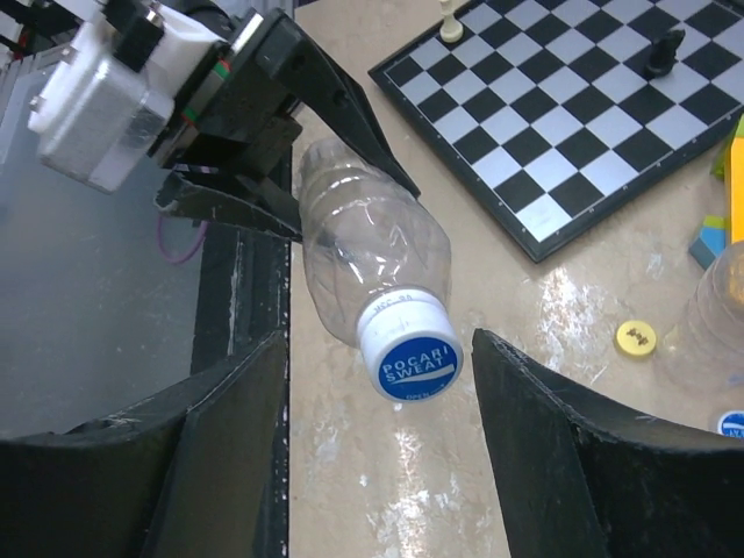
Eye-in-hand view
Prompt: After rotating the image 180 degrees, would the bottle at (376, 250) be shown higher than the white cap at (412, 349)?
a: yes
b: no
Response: b

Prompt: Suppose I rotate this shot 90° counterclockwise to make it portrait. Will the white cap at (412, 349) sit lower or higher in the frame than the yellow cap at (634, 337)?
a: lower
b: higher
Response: a

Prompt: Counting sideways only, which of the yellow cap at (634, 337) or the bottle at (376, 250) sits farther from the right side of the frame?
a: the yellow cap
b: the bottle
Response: b

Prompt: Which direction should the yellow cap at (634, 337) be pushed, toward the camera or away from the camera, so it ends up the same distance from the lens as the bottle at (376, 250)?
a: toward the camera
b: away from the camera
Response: a

